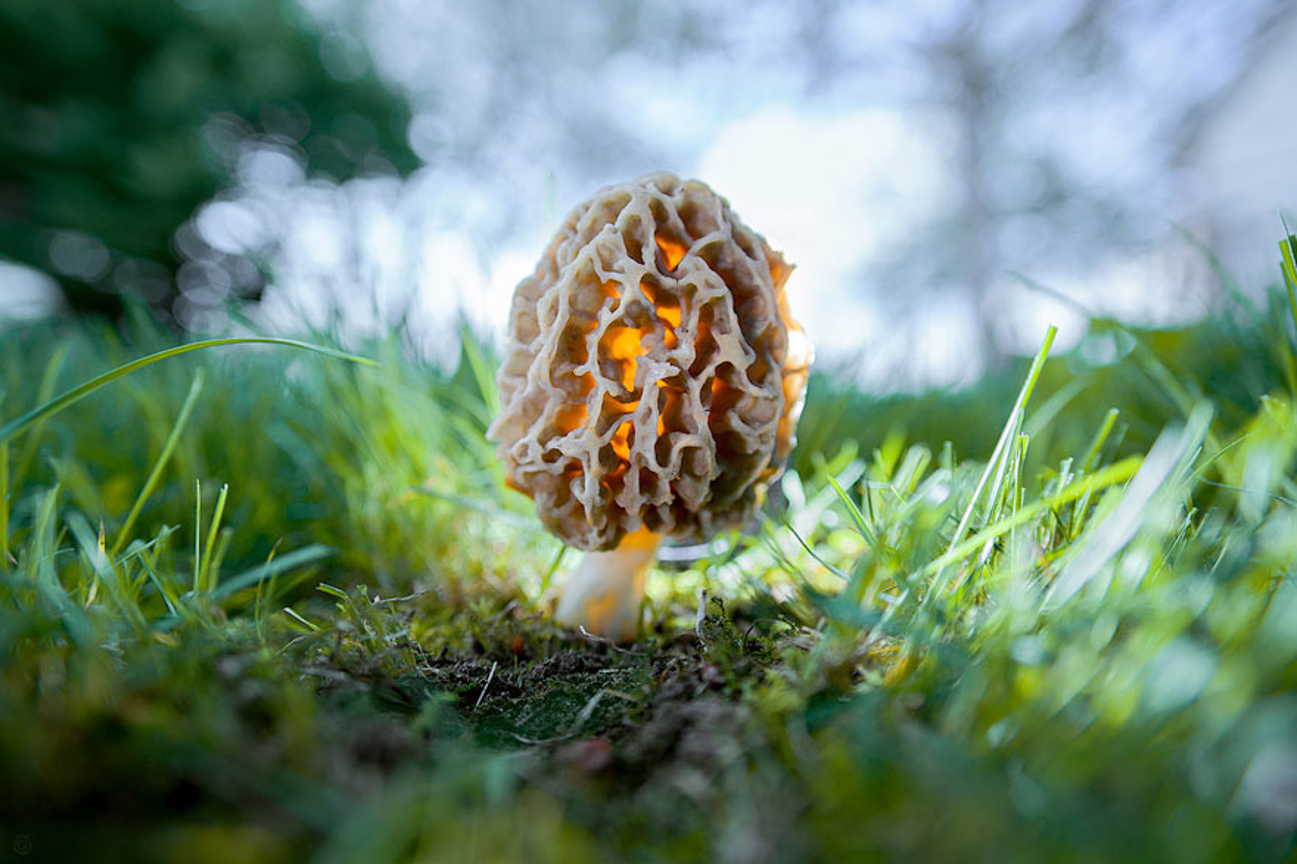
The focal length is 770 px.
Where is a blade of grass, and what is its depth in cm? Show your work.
Position in the image: (997, 454)
Edge pixels: (926, 605), (1056, 328)
Size in pixels = sqrt((1056 - 926)^2 + (605 - 328)^2) = 306 px
True size: about 5.0 cm
Distance = focal length * true size / size in pixels = 770 * 5.0 / 306 = 12.6 cm
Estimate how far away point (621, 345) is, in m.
0.17
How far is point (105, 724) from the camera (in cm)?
9.1
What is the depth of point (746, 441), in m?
0.17
